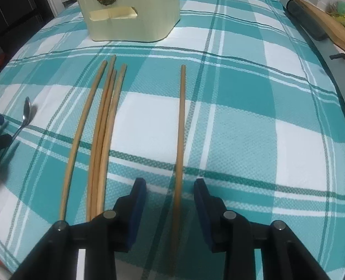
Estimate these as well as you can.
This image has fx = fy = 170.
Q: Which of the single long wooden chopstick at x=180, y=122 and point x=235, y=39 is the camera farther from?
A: point x=235, y=39
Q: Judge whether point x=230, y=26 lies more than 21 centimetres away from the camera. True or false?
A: True.
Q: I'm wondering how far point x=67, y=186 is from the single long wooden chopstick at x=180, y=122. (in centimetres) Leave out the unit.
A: 13.4
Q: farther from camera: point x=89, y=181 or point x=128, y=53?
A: point x=128, y=53
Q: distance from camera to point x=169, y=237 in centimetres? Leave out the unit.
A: 12.3
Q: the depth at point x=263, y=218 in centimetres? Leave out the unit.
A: 12.4
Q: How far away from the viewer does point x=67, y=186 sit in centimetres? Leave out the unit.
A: 14.2
